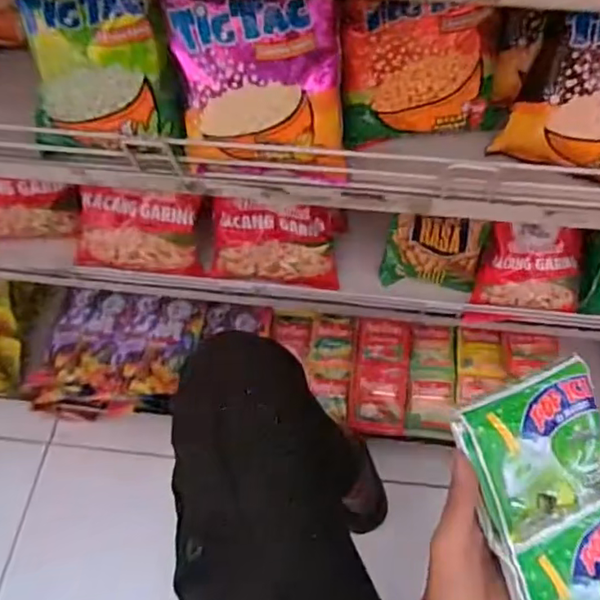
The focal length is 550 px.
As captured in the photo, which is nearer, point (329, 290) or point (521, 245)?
point (521, 245)

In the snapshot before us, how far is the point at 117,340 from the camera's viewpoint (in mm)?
857

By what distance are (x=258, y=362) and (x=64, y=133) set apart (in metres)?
0.27

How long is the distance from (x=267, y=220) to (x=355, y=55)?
0.26m

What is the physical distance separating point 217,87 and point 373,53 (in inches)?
4.28

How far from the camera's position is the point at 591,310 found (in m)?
0.60

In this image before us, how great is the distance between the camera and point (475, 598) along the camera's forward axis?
1.097ft

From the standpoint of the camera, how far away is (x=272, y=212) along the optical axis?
1.963 ft

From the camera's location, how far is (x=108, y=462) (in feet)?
3.69

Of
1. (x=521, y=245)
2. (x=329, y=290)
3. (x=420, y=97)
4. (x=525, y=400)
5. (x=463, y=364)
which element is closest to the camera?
(x=525, y=400)

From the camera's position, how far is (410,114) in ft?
1.28

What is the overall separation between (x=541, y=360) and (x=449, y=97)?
1.726ft

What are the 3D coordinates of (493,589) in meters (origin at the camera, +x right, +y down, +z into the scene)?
(0.121, 0.177, 0.352)

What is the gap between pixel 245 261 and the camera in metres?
0.63

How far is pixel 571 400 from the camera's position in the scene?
0.34 meters

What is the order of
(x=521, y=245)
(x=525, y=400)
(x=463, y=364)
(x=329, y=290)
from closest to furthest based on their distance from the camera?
(x=525, y=400) < (x=521, y=245) < (x=329, y=290) < (x=463, y=364)

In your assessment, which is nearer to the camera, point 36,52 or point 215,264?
point 36,52

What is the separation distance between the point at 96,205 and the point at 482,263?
0.44m

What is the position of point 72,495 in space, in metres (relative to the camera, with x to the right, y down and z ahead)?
(-0.396, 0.338, 1.068)

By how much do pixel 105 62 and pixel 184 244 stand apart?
272 mm

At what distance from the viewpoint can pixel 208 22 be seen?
1.123 ft

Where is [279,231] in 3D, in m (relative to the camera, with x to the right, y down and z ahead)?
(-0.020, -0.077, 0.609)

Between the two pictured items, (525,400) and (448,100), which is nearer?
(525,400)
